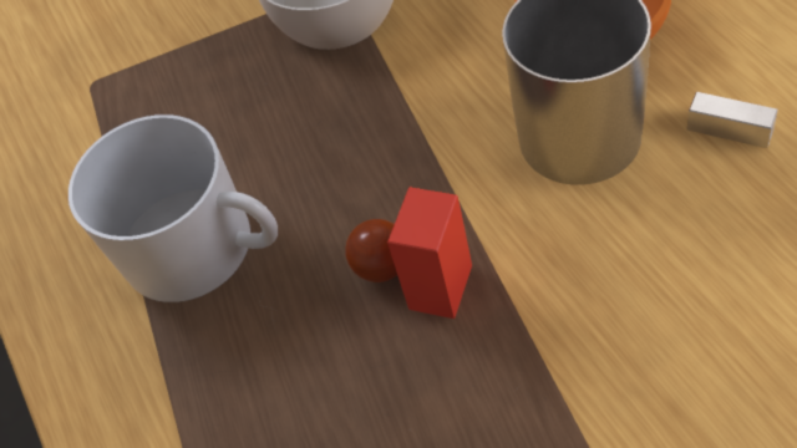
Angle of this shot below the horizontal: 54 deg
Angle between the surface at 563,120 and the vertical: 1 deg
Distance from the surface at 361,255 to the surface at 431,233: 6.8 centimetres
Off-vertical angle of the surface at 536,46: 1 deg
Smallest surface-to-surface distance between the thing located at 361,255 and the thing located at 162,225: 4.4 centimetres
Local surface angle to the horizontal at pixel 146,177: 88 deg
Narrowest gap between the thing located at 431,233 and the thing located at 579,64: 8.0 centimetres
